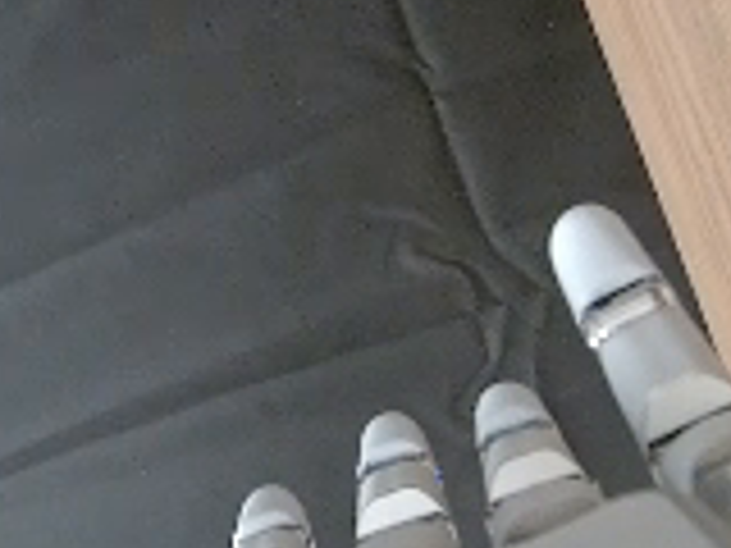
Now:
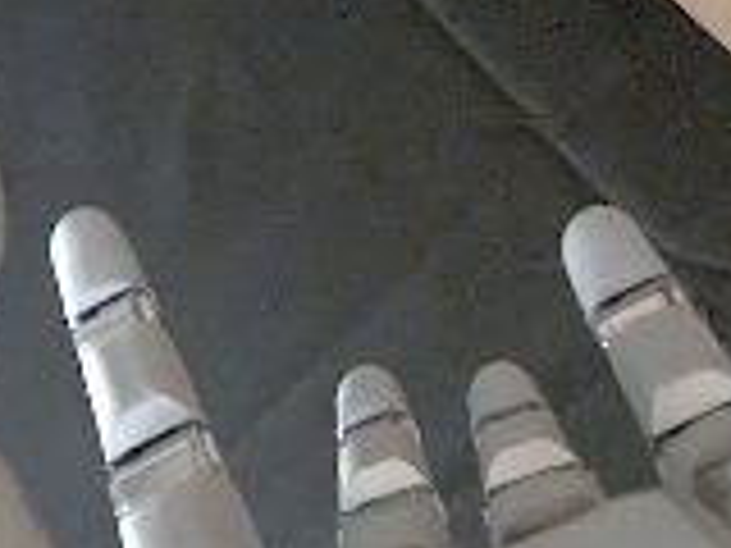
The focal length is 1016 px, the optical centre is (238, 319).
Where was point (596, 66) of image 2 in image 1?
[498, 41]
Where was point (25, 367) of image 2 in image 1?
out of view
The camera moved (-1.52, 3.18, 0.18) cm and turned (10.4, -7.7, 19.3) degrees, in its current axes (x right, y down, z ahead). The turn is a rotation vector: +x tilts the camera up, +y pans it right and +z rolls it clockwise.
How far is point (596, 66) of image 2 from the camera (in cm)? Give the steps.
Match in image 1: (498, 41)
Lens distortion: small, but non-square pixels can throw off triangulation
Depth: about 50.8 cm
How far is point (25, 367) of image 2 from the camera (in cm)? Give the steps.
Match in image 1: out of view, so can't triangulate
Depth: about 60.3 cm
